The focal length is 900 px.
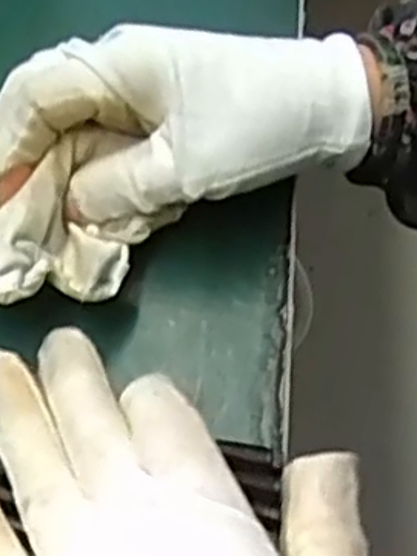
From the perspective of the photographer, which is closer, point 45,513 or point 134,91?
point 45,513

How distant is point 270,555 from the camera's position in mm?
236

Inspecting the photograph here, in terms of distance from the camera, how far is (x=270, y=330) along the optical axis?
307 mm

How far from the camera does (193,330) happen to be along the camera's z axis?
0.310m

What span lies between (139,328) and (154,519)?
87 mm

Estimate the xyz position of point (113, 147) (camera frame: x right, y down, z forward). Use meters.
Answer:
(-0.033, -0.046, 0.310)

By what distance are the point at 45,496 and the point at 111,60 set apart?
0.135 meters

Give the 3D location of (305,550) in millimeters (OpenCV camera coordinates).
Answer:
(24, 68, 243)

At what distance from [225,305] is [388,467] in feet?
2.743

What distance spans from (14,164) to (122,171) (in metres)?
0.036

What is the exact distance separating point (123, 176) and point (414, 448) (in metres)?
0.873

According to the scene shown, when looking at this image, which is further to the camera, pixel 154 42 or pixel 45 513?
pixel 154 42

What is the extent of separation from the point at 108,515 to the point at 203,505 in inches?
1.03

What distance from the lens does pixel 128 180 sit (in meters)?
0.291

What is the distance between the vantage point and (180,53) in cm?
28.5

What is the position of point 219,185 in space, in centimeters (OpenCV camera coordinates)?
(0.3, -3.0, 28.9)

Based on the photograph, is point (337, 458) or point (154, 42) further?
point (154, 42)

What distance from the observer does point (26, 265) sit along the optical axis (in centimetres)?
28.1

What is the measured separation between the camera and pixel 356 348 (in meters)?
1.080

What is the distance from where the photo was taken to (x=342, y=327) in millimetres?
1072

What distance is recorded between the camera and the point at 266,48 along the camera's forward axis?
299 mm
